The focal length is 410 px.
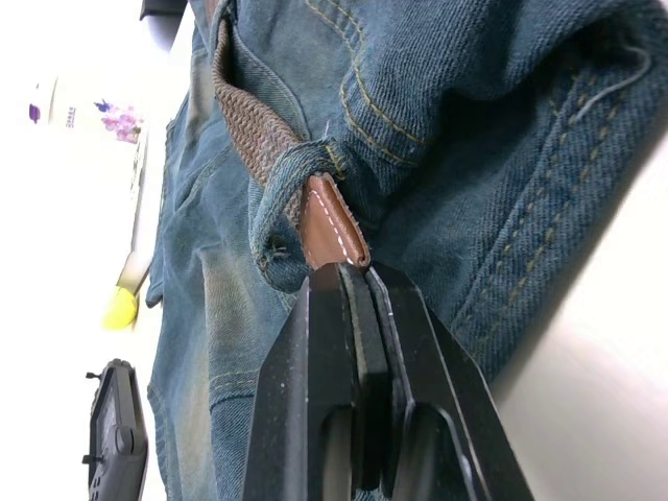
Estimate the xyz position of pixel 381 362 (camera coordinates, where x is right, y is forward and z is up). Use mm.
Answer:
(8, 62, -17)

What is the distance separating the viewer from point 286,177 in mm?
108

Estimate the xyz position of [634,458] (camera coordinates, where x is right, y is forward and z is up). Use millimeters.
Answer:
(50, 67, -34)

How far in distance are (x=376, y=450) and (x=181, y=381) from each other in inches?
10.84

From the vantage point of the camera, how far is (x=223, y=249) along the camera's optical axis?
9.84 inches

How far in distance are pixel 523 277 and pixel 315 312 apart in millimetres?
46

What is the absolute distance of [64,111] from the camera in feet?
2.059

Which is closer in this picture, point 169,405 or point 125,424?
point 169,405

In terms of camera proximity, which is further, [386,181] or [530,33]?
[386,181]

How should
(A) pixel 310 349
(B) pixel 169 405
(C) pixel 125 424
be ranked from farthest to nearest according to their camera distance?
1. (C) pixel 125 424
2. (B) pixel 169 405
3. (A) pixel 310 349

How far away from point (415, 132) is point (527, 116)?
0.078 feet

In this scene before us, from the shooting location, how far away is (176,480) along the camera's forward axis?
26.7 centimetres

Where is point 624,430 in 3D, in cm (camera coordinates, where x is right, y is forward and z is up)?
(5.0, 6.9, -3.0)

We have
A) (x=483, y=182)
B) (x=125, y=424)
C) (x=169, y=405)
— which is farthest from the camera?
(x=125, y=424)

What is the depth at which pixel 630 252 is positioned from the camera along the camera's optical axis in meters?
0.072

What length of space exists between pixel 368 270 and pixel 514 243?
0.031 meters

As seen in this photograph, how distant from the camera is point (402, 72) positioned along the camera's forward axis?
9.1 cm

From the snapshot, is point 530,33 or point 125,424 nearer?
point 530,33

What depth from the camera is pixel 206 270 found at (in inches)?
9.79

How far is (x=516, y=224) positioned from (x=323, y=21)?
11.5cm

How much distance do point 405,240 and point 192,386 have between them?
0.223 meters

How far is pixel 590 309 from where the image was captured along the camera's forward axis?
0.248ft

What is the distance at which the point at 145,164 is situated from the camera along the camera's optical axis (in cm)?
56.2
